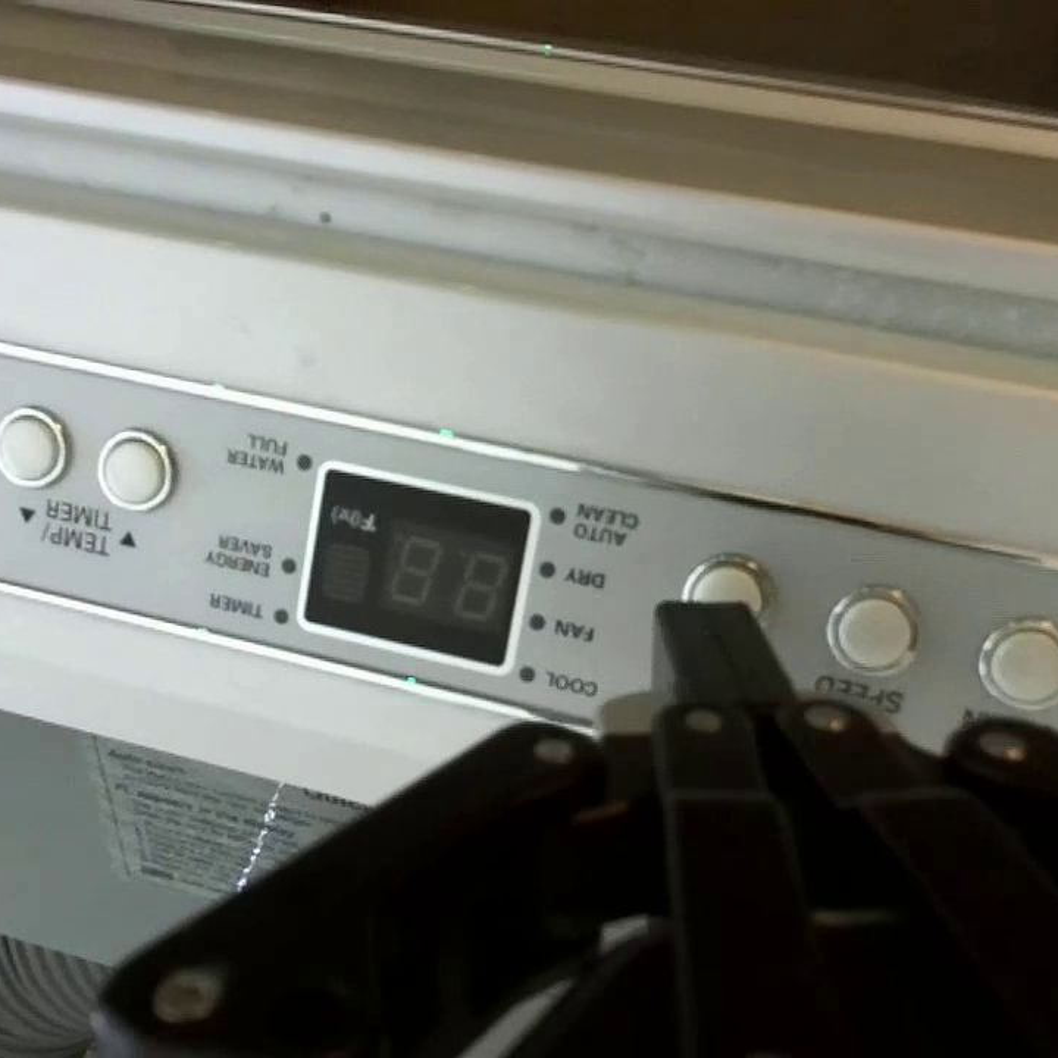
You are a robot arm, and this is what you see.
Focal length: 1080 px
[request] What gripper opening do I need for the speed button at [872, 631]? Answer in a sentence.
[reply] The real width of the speed button at [872, 631] is roughly 0.016m.
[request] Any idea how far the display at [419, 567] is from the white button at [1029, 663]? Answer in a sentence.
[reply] The real-world distance between the display and the white button at [1029, 663] is approximately 0.108m.
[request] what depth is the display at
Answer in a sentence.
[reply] From the lens, the display is about 0.202m away.
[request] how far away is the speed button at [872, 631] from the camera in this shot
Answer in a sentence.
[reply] The distance between the lens and the speed button at [872, 631] is 0.188m.
